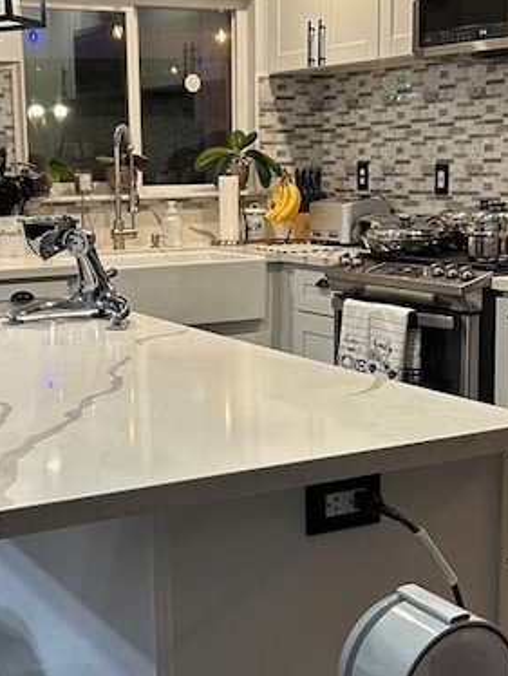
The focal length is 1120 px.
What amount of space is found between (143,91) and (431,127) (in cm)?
136

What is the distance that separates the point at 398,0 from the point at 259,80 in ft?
3.46

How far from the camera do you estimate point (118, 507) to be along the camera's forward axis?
4.57 feet

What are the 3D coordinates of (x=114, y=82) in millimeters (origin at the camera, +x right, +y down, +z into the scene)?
(-645, -1179, 5204)

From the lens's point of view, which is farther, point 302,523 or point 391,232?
point 391,232

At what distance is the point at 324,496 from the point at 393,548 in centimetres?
18

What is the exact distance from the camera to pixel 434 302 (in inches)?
155

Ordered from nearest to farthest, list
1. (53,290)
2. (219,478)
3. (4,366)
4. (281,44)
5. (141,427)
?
(219,478) < (141,427) < (4,366) < (53,290) < (281,44)

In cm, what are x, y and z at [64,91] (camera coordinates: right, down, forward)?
(-86, -111, 508)

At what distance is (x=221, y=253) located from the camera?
196 inches

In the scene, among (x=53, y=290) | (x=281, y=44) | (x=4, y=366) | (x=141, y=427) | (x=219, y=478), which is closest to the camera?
(x=219, y=478)

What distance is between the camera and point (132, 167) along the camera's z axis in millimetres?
5057

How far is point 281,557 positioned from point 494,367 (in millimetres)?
2319

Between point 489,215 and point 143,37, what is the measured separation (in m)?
1.90

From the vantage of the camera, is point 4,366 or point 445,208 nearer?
point 4,366

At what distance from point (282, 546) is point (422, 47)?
3111mm

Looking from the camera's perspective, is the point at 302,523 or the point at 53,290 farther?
the point at 53,290

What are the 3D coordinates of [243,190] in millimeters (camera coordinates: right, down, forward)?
(-56, -712, 5479)

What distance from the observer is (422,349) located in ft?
13.3

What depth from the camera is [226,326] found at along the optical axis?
488cm

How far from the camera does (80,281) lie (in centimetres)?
301

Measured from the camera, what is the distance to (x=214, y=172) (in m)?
5.48

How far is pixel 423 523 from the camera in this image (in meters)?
1.76
